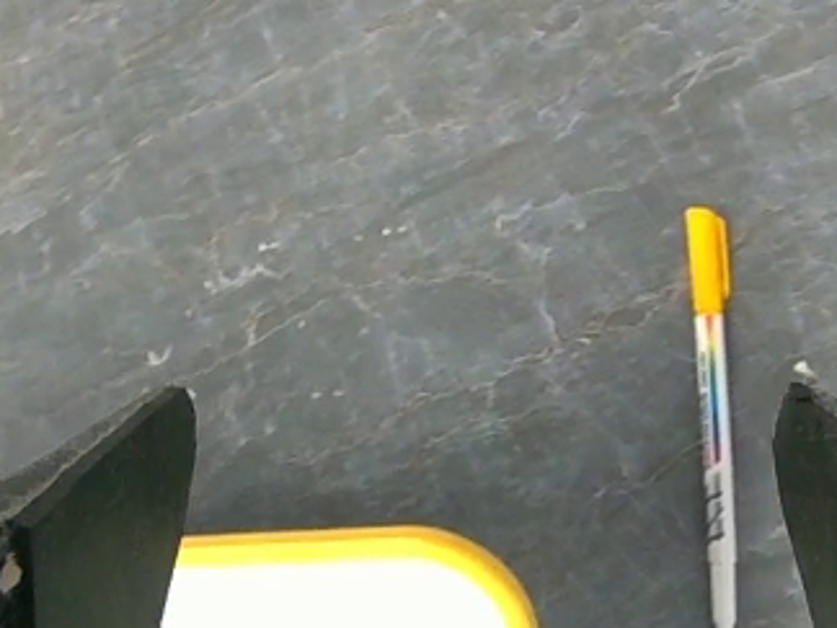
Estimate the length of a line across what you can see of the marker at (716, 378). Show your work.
Actual size ≈ 15.8 cm
Edges: (705, 209), (733, 627)
Apparent size = √((733 - 705)² + (627 - 209)²) = 419 px
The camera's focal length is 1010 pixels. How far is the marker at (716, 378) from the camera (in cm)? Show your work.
Depth = focal length · actual size / apparent size = 1010 · 15.8 / 419 = 38.1 cm
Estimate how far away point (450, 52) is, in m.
0.46
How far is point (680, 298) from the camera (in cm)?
40.3
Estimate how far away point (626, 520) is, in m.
0.39
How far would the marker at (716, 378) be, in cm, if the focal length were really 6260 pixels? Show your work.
Depth = focal length · actual size / apparent size = 6260 · 15.8 / 419 = 236.1 cm
